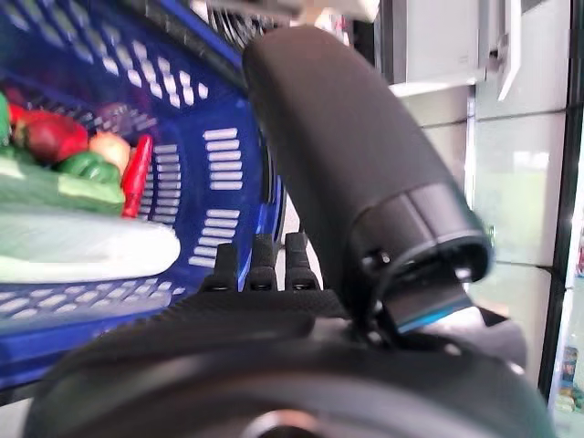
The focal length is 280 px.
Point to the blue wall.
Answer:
(210, 155)

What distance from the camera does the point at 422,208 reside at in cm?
4.9

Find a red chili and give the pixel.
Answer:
(137,173)

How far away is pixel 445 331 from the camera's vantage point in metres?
0.053

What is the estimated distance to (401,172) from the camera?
5.3 cm

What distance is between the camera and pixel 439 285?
5.3 cm

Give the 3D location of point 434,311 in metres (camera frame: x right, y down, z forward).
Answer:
(0.027, 0.018, 0.052)

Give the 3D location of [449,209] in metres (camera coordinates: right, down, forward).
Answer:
(0.028, -0.001, 0.049)

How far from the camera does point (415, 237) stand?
4.8 centimetres

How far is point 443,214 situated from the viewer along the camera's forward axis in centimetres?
4.8

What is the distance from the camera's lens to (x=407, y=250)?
48mm

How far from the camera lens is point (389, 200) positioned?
5.1cm
